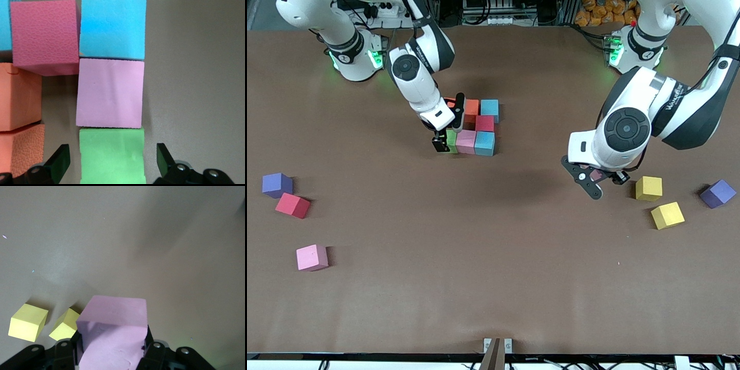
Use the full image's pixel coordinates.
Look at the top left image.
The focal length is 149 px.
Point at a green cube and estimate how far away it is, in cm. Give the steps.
Position in the image: (111, 155)
Edges: (81, 156), (143, 155)
Span in the image = √((143 − 81)² + (156 − 155)²) = 62 px
True span ≈ 5.5 cm
Depth = focal length × true span / span in the image = 149 × 5.5 / 62 = 13.2 cm
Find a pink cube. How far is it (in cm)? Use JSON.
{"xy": [110, 93], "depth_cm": 13.3}
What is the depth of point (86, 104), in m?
0.132
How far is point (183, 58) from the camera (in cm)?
19.9
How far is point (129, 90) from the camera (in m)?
0.134
